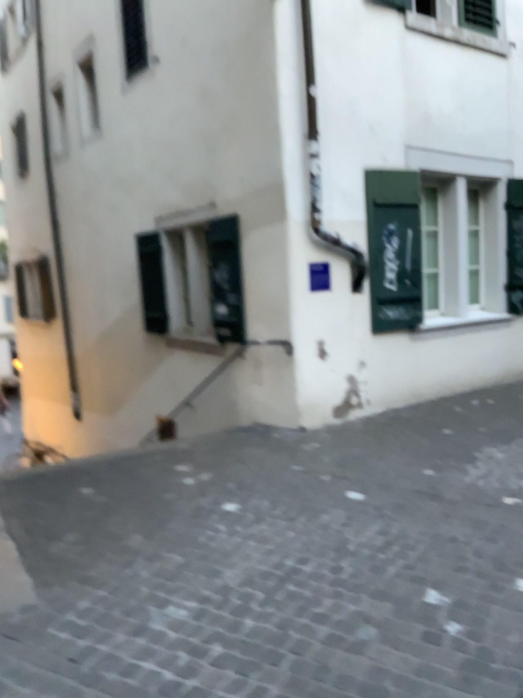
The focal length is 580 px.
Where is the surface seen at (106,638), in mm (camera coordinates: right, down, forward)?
(-626, 1203, 2373)

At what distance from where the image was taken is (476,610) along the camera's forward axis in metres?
2.51

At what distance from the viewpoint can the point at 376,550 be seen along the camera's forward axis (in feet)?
10.1

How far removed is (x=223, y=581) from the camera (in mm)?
2797

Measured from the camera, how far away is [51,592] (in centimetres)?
279

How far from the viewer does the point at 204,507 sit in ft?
12.4

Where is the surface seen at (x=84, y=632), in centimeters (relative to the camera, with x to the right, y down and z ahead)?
(-73, 121, 242)

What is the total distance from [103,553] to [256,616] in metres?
1.08

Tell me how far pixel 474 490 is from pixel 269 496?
1366 millimetres

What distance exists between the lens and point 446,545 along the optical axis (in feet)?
10.2

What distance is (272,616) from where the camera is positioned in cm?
248

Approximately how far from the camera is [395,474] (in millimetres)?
4242

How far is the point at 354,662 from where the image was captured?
2.17m

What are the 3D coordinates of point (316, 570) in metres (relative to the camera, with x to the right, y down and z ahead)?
(0.27, 1.12, 2.87)
